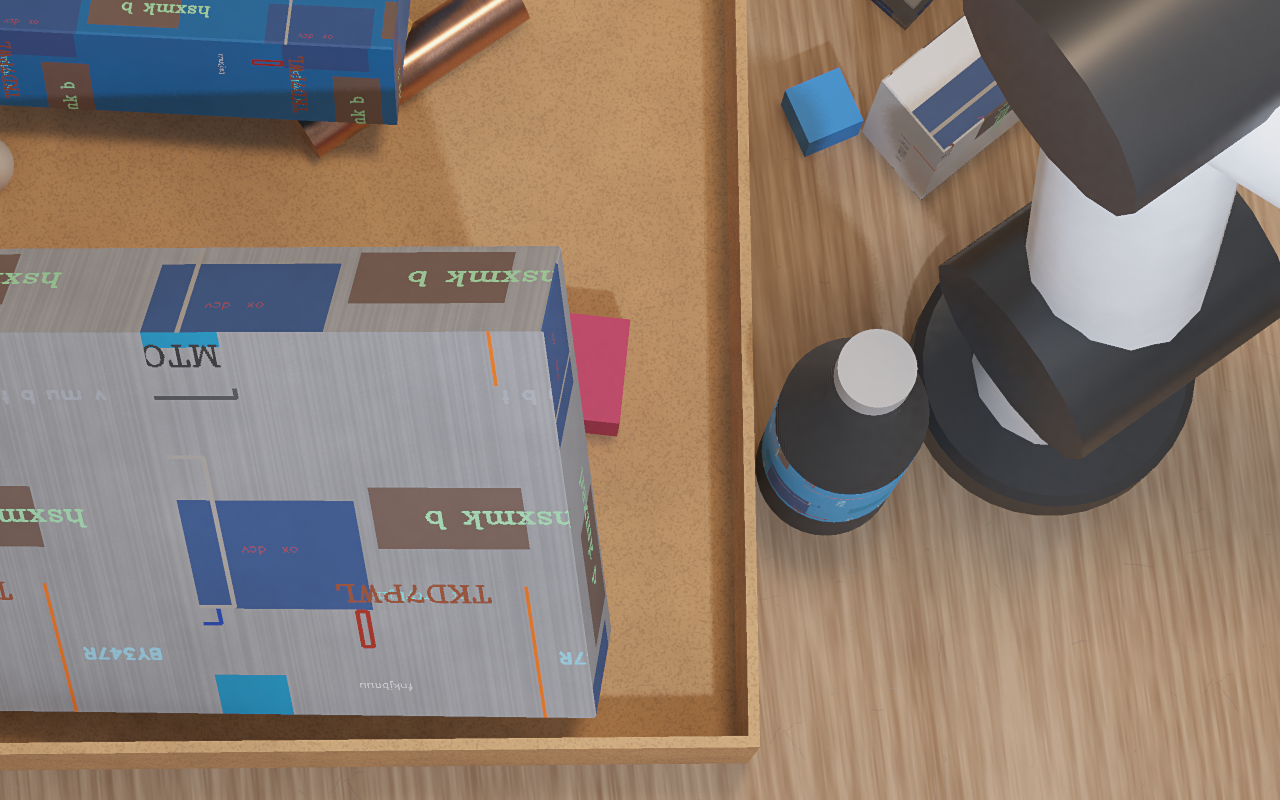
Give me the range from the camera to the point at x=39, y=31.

roughly 166 cm

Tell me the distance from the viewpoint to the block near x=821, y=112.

roughly 174 cm

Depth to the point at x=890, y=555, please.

roughly 173 cm

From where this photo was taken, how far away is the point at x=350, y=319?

roughly 151 cm

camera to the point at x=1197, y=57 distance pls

roughly 125 cm

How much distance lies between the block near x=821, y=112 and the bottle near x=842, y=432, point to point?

roughly 22 cm

